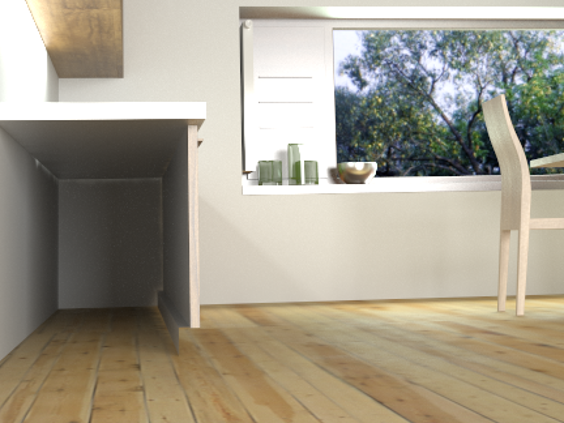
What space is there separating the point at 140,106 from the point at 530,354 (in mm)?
1420

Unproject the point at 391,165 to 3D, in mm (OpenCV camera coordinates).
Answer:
(705, -302, 7492)

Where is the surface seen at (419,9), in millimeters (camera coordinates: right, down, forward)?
(866, -1266, 7190)

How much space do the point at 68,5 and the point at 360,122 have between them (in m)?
3.09

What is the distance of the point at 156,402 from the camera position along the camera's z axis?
2.69 meters

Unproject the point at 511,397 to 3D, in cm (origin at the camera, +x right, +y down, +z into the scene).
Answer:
(51, 41, 265)

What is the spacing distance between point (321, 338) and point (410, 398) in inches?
65.5

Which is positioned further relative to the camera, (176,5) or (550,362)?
(176,5)

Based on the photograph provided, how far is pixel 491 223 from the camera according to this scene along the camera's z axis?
7.12 m

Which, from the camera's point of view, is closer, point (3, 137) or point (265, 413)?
point (265, 413)

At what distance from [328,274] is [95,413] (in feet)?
14.7

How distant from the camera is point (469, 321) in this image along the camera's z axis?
197 inches

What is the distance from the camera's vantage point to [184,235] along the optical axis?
4079mm

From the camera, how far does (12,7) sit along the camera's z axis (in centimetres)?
410

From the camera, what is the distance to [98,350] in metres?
4.04

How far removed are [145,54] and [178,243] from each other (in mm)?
2514

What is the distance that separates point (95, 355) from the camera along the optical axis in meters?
3.86

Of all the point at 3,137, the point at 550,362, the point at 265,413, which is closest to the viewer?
the point at 265,413

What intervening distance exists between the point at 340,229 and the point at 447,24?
5.30 ft

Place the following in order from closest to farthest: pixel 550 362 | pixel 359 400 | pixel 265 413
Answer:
1. pixel 265 413
2. pixel 359 400
3. pixel 550 362

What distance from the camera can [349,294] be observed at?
276 inches

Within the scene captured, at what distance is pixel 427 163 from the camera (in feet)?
24.7

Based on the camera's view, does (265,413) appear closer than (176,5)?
Yes
